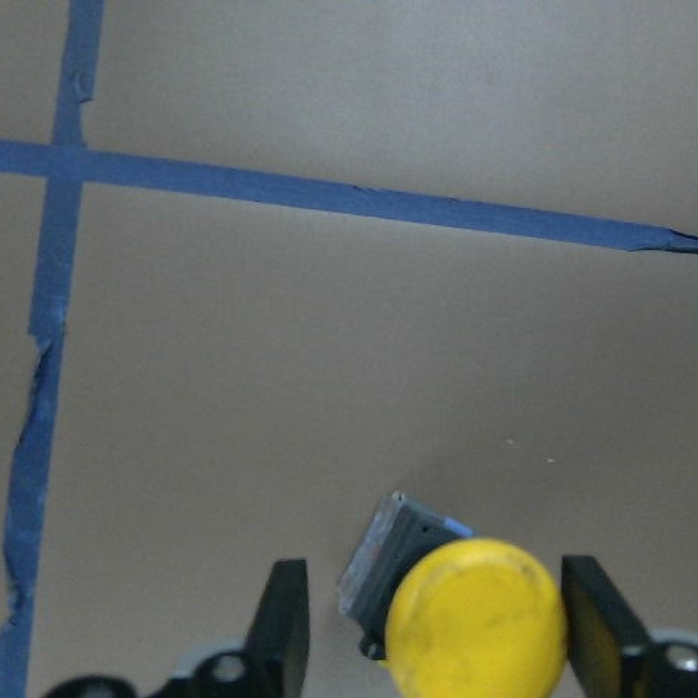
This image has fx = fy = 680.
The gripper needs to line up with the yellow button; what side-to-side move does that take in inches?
0.3 in right
